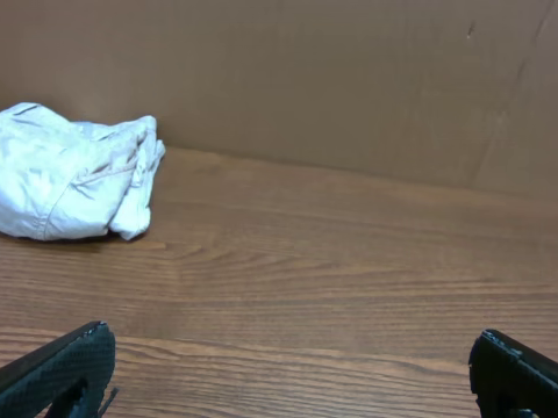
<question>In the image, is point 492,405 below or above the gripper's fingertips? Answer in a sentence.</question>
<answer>In the image, point 492,405 is below the gripper's fingertips.</answer>
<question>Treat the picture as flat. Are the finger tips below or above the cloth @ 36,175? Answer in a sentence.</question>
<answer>The finger tips appear below the cloth @ 36,175 in the picture.</answer>
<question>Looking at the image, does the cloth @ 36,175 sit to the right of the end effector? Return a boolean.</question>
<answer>False</answer>
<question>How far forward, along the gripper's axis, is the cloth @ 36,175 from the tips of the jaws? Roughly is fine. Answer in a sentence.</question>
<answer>Ignoring sideways offset, the cloth @ 36,175 is ahead of the fingertips along the approach axis by 11 inches.</answer>
